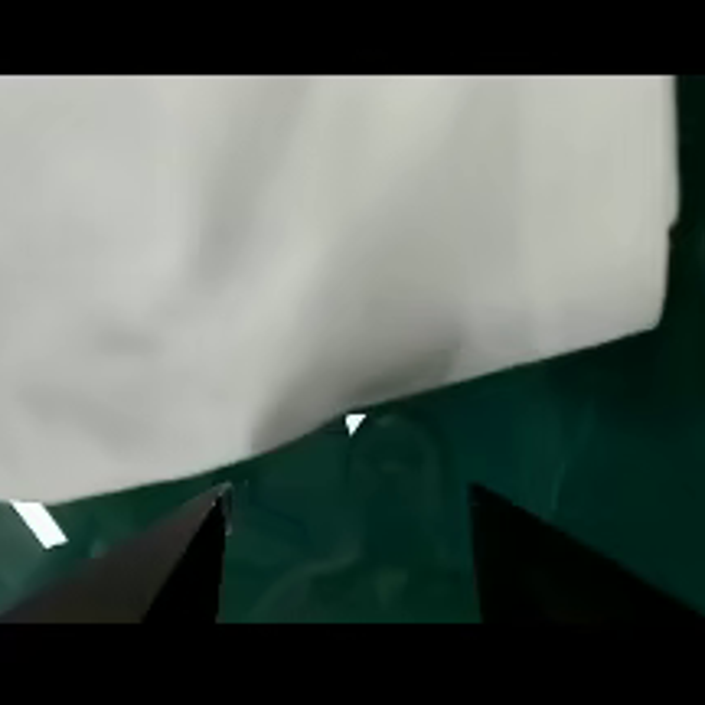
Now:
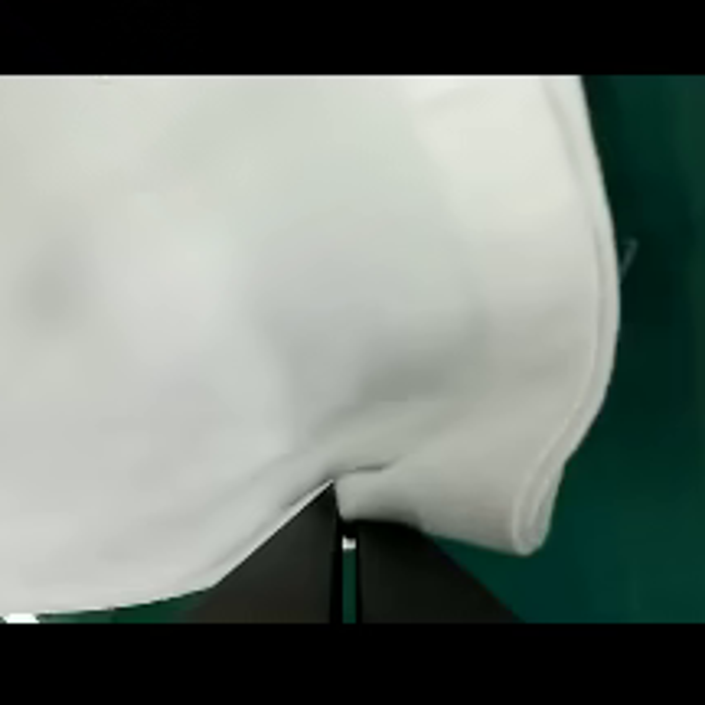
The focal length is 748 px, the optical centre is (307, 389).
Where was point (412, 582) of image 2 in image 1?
on the gripper
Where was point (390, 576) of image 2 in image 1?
on the gripper
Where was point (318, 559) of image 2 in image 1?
on the gripper
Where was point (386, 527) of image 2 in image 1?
on the gripper
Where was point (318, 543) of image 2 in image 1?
on the gripper
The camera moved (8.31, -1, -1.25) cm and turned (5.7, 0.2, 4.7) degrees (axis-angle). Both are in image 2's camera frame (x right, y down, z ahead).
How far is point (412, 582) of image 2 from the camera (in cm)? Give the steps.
In image 1: it moves with the camera, so can't triangulate
Depth by eye ≈ 11.5 cm
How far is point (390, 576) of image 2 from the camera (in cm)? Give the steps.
In image 1: it moves with the camera, so can't triangulate
Depth by eye ≈ 11.9 cm
